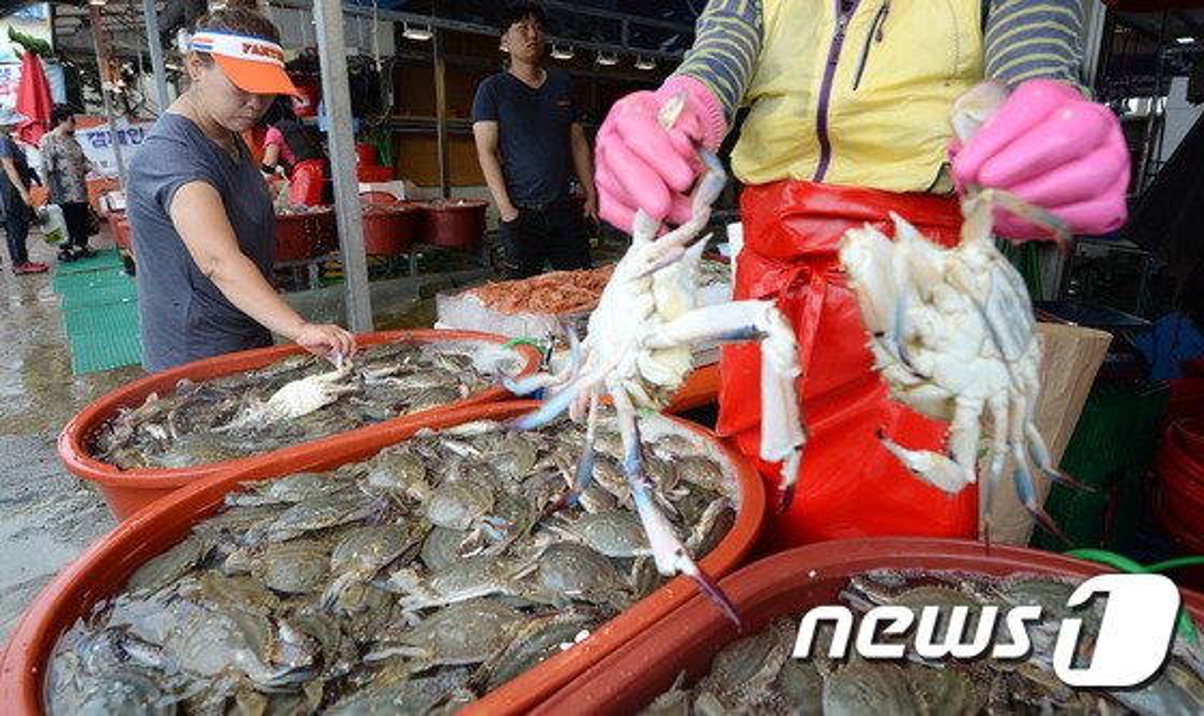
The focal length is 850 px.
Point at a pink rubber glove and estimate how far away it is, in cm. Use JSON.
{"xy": [1050, 160], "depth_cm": 69.0}
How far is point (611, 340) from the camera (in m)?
0.855
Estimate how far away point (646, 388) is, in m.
0.858
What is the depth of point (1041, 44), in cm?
90.2
